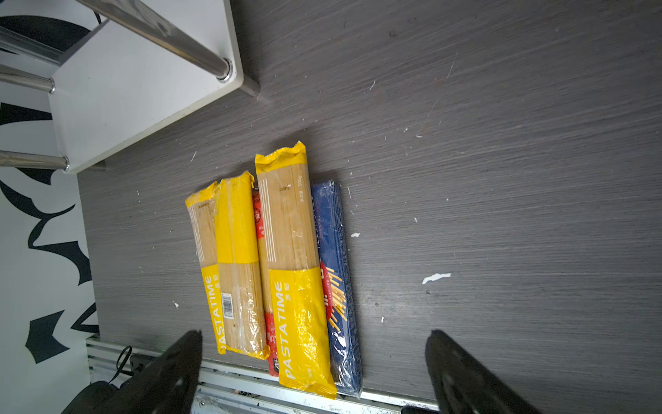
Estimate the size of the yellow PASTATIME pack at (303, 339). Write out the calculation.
True span ≈ 15.7 cm
Edge pixels: (297, 270), (308, 391)
Apparent span = √((308 − 297)² + (391 − 270)²) = 121 px
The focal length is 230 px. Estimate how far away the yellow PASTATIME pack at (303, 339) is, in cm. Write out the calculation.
Distance from the camera = focal length × true span / apparent span = 230 × 15.7 / 121 = 29.8 cm
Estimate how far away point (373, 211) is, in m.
0.322
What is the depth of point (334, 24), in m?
0.329
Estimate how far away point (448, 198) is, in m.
0.285
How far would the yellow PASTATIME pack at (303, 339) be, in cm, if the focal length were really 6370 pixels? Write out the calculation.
Distance from the camera = focal length × true span / apparent span = 6370 × 15.7 / 121 = 826.5 cm
